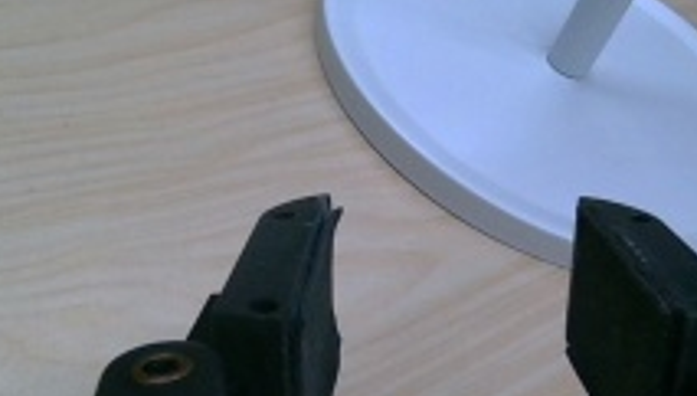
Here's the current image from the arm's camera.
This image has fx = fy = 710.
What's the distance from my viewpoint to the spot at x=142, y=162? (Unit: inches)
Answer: 8.5 in
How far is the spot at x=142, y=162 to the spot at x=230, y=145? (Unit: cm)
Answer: 2.8 cm
